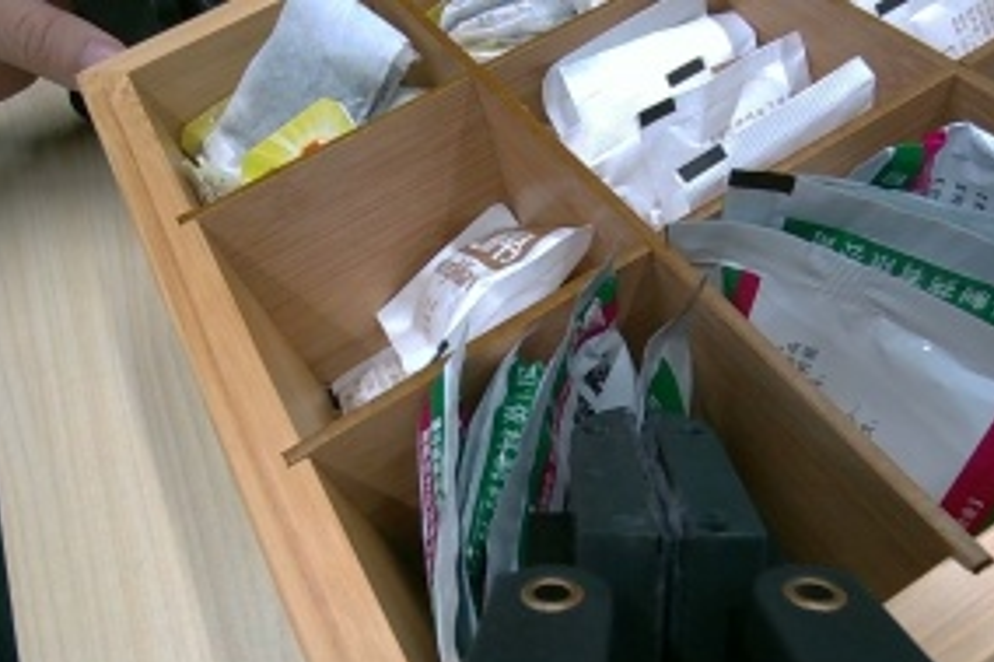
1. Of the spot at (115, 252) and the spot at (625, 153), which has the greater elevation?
the spot at (625, 153)
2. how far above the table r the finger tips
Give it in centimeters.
about 7.2 cm
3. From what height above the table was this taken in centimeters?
about 17.1 cm
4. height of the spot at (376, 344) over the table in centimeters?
about 1.6 cm
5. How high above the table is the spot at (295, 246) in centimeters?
about 5.6 cm
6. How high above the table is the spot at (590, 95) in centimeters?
about 6.3 cm
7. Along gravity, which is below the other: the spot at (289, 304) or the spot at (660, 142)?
the spot at (289, 304)
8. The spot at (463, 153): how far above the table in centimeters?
about 5.7 cm
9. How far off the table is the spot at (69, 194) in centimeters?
about 0.0 cm
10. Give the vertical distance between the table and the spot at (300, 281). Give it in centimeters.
about 4.7 cm
